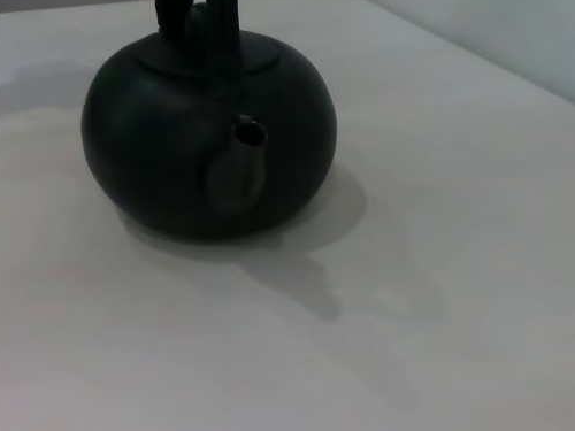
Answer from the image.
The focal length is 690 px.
Would you say the pale wall at 535,25 sits under 50 in away from the camera? Return a boolean. -> true
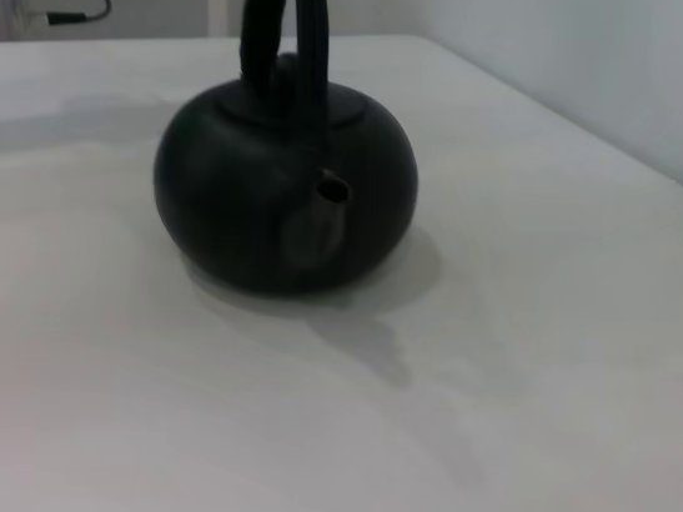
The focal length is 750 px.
Would you say the handle at 314,51 sits under 20 in away from the camera? Return a boolean. -> true
